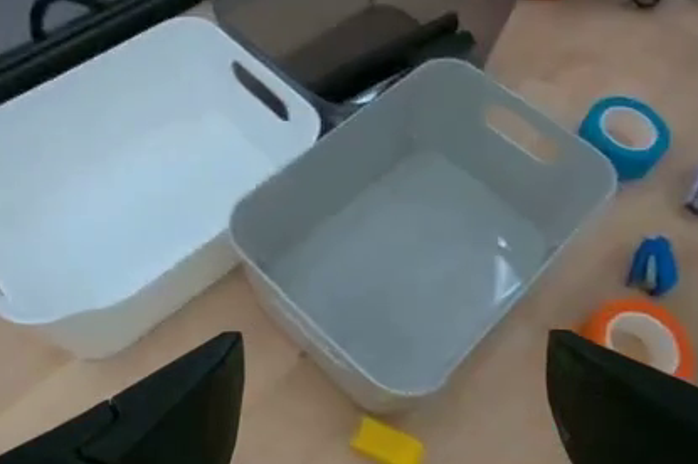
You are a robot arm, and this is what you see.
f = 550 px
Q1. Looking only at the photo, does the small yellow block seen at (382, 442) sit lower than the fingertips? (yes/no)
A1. Yes.

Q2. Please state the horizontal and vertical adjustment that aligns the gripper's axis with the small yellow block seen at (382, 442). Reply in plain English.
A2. The alignment correction needed for the small yellow block seen at (382, 442) in the tool frame is 1.2 cm to the right and 13.7 cm down.

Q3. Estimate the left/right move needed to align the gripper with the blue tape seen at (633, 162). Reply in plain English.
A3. The lateral offset of the blue tape seen at (633, 162) from the gripper fingertips is 20.2 cm to the right.

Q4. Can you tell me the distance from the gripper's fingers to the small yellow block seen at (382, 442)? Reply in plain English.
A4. From the end effector fingertips to the small yellow block seen at (382, 442) it is 19.7 cm.

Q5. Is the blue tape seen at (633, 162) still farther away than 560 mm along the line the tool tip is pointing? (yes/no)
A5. no

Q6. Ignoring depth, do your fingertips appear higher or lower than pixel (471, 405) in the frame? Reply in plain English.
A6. The fingertips are higher in the frame.

